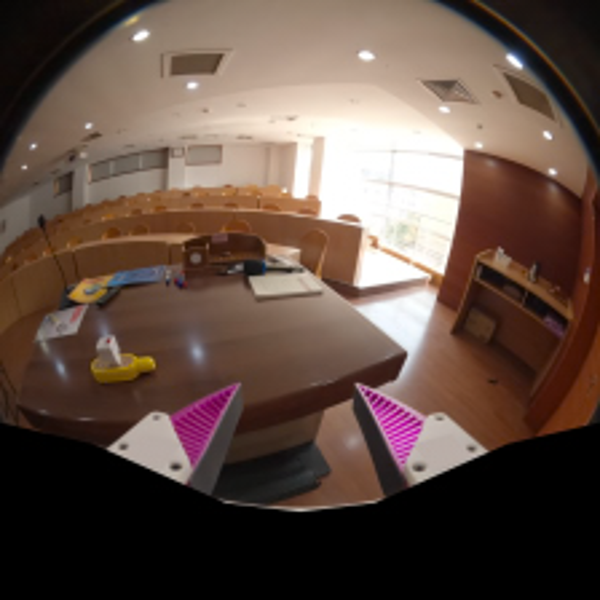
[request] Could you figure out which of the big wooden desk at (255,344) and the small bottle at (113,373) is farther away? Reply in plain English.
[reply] In terms of distance to the camera, between the big wooden desk at (255,344) and the small bottle at (113,373) the larger belongs to the big wooden desk.
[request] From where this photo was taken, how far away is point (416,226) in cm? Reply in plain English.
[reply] The distance between the lens and point (416,226) is 428 cm.
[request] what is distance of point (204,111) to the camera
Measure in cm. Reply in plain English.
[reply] The picture puts point (204,111) at a depth of 237 cm.
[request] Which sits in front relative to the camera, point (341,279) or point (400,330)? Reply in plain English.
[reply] Comparing how far point (341,279) and point (400,330) are from the camera, the nearer is point (400,330).
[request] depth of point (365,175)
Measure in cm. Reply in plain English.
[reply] The camera sees point (365,175) at a depth of 508 cm.
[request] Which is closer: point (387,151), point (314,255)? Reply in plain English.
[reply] The nearer to the camera, of point (387,151) and point (314,255), is point (314,255).
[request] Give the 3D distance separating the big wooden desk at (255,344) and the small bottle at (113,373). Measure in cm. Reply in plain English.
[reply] As the crow flies, the big wooden desk at (255,344) to the small bottle at (113,373) is 38 cm.
